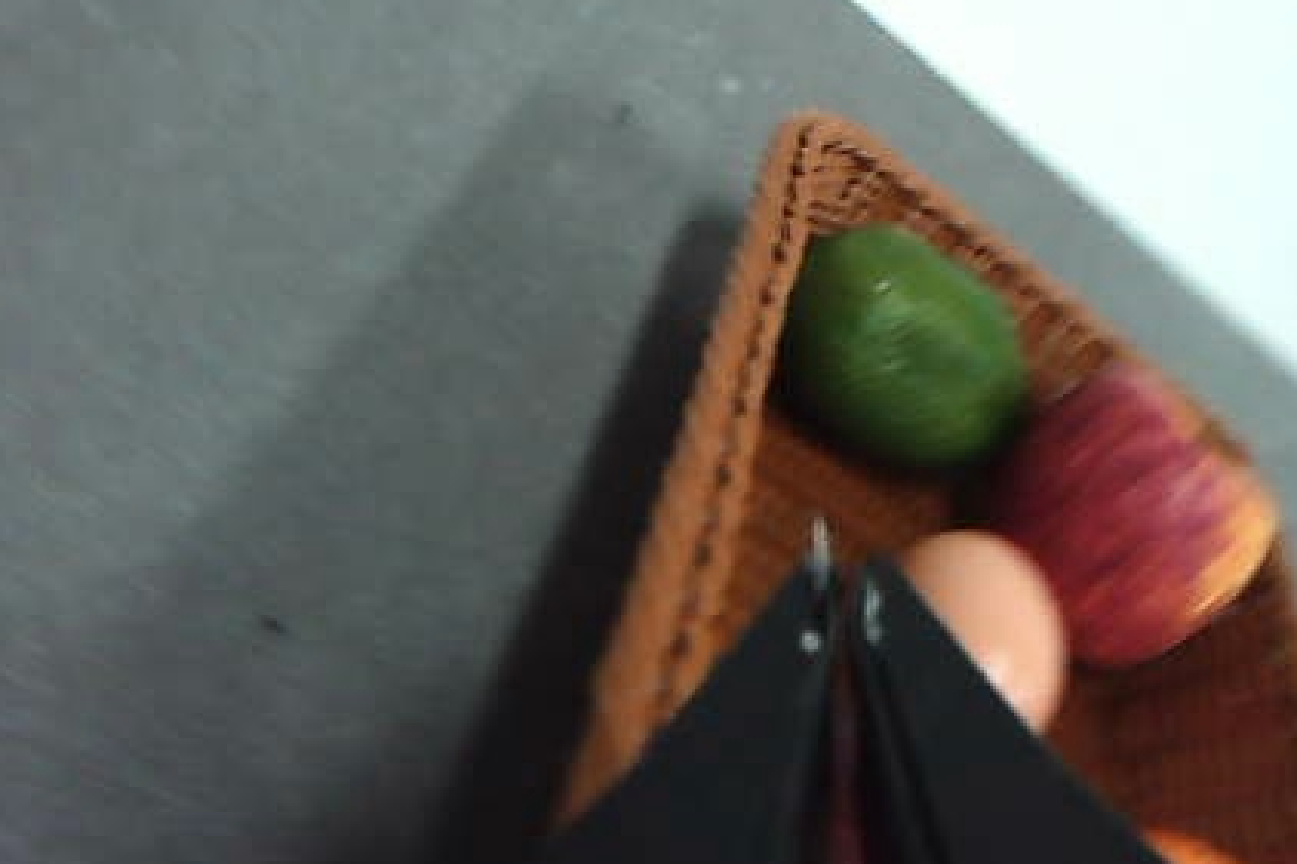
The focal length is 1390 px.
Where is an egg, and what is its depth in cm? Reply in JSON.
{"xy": [978, 579], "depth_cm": 31.9}
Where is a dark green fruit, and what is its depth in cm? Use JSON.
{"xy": [902, 361], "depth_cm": 36.3}
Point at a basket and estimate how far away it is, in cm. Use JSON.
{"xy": [1218, 739], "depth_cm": 36.6}
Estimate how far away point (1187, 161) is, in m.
0.778
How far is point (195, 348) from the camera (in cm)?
27.8
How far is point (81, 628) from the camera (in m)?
0.224
